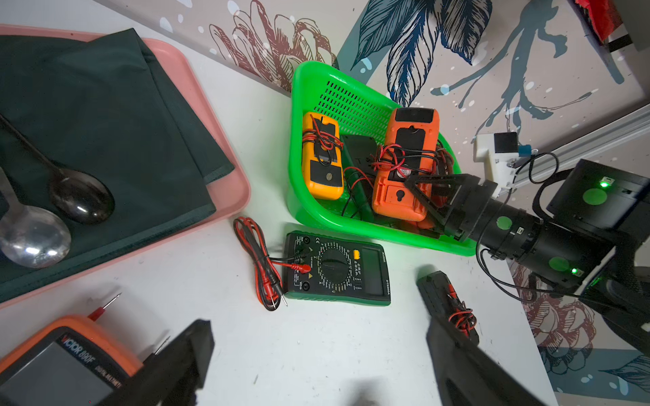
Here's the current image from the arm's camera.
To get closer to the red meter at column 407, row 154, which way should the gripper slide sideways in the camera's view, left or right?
Right
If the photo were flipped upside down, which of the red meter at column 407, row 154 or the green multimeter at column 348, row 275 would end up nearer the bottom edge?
The red meter
